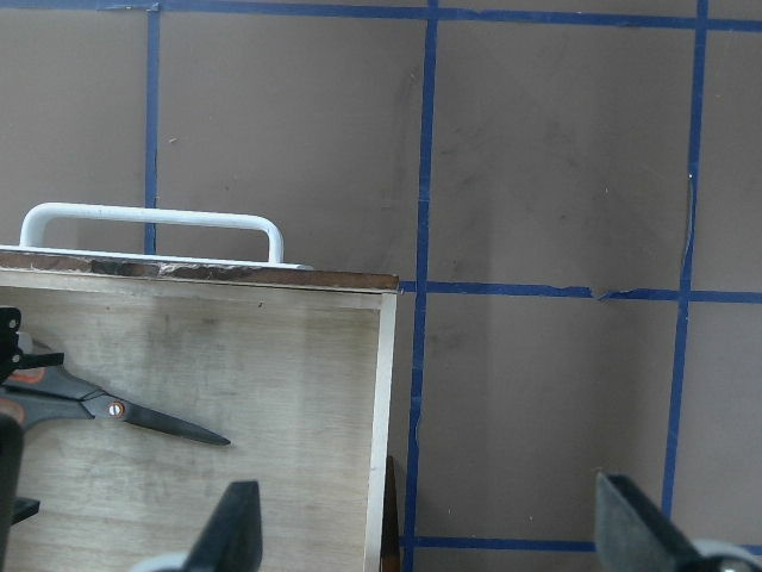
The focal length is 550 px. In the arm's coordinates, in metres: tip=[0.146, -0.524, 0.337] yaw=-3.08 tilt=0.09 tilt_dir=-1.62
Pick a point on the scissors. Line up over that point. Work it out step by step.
Scissors: pixel (38, 393)
Going straight down, the gripper lands at: (397, 345)
Offset right in the picture ≈ -0.246 m
Offset up in the picture ≈ -0.013 m
Picture right, in the arm's axes = (cos(yaw), sin(yaw)) = (cos(-3.08), sin(-3.08)) = (-0.998, -0.062)
Picture up, in the arm's axes = (-sin(yaw), cos(yaw)) = (0.062, -0.998)
Move = offset right × picture right + offset up × picture up = -0.246 × (-0.998, -0.062) + (-0.013) × (0.062, -0.998) = (0.245, 0.028) m
New position = tip + move = (0.146, -0.524) + (0.245, 0.028) = (0.391, -0.496) m
Distance to move = √(0.245² + 0.028²) = 0.247 m
Lined up before the move (within 0.02 m)? 0.247 ≥ 0.02, so no
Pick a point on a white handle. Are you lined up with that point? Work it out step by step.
White handle: pixel (43, 213)
Going straight down, the gripper lands at: (397, 345)
Offset right in the picture ≈ -0.226 m
Offset up in the picture ≈ 0.106 m
Picture right, in the arm's axes = (cos(yaw), sin(yaw)) = (cos(-3.08), sin(-3.08)) = (-0.998, -0.062)
Picture up, in the arm's axes = (-sin(yaw), cos(yaw)) = (0.062, -0.998)
Move = offset right × picture right + offset up × picture up = -0.226 × (-0.998, -0.062) + 0.106 × (0.062, -0.998) = (0.232, -0.092) m
New position = tip + move = (0.146, -0.524) + (0.232, -0.092) = (0.378, -0.616) m
Distance to move = √(0.232² + (-0.092)²) = 0.250 m
Lined up (within 0.02 m)? 0.250 ≥ 0.02, so no
